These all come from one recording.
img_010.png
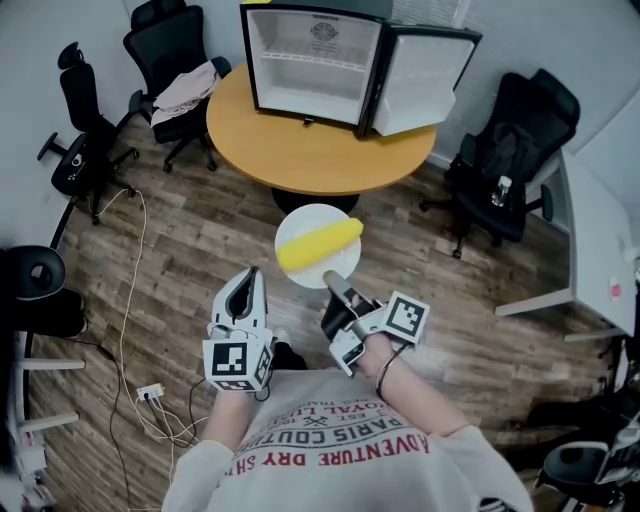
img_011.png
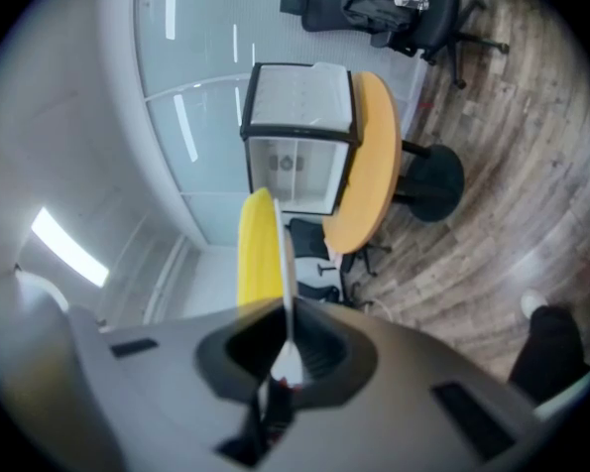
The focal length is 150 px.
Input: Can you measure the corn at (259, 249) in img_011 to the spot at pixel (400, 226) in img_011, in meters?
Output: 1.411m
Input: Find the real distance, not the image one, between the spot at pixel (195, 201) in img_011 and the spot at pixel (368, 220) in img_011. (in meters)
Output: 1.911m
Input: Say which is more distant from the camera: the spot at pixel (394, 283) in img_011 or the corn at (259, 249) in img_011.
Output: the spot at pixel (394, 283) in img_011
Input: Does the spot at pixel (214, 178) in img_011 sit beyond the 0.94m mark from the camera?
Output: yes
